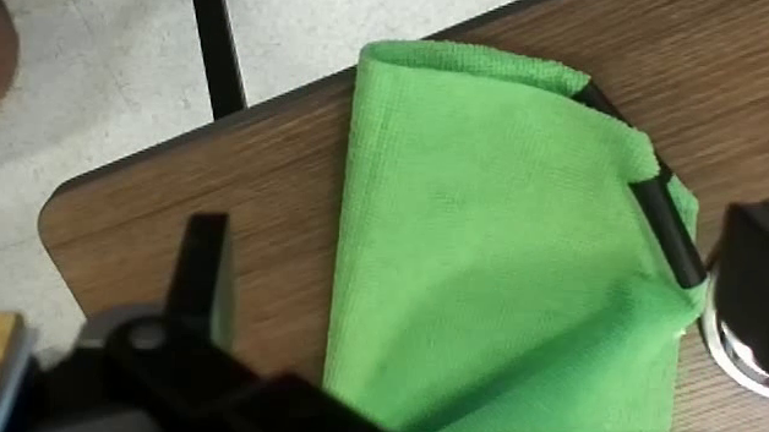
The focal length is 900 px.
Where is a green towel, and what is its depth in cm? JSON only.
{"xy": [510, 318], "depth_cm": 36.6}
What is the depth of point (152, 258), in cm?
36.3
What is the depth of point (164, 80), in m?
1.069
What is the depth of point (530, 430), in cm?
36.9
